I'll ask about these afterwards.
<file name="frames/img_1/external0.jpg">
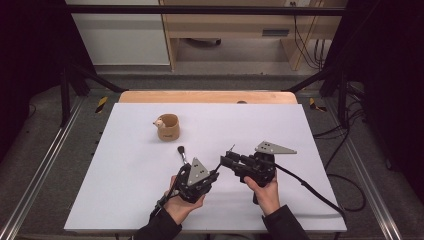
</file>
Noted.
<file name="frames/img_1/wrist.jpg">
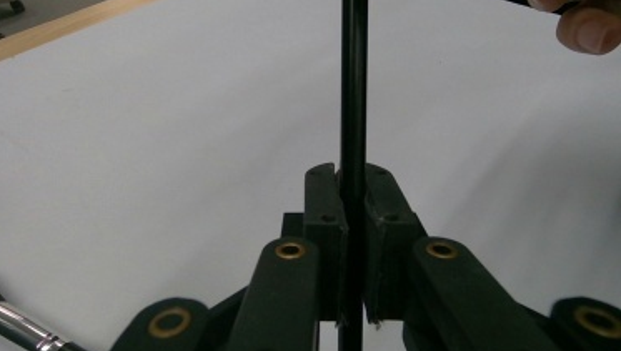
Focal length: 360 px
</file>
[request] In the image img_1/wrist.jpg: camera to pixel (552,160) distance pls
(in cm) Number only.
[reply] 23.6
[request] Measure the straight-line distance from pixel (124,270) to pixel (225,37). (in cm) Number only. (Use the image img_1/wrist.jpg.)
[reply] 24.0
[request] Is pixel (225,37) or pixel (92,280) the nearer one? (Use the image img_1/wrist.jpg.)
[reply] pixel (92,280)
